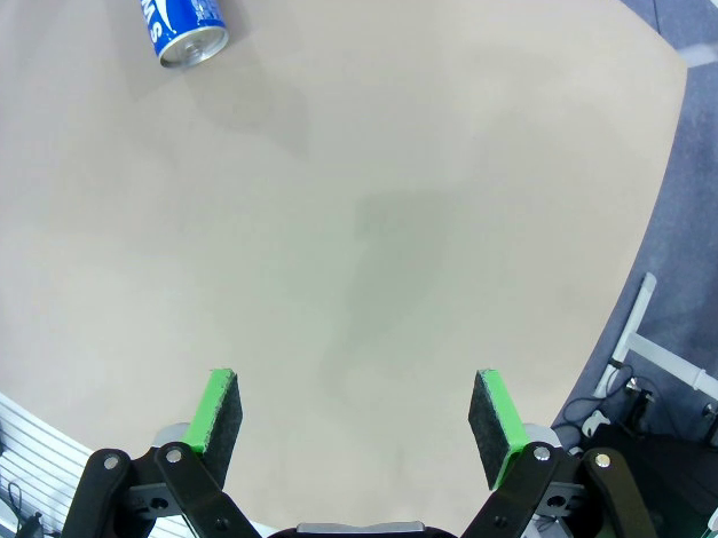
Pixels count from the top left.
Q1. Camera distance of the point at column 345, row 371?
A) 34.0 cm B) 15.6 cm
A1. A

Q2. How far does the camera sit from the point at column 304, row 434?
A) 70.9 cm B) 49.7 cm C) 24.5 cm D) 34.9 cm
A2. D

Q3. I'm checking: the point at column 581, row 56 further than 50 cm from the camera?
A) No B) Yes
A3. A

Q4. what is distance between the point at column 581, row 56 and the point at column 304, row 434
A) 255.8 cm B) 42.4 cm C) 77.2 cm D) 140.5 cm
A4. B

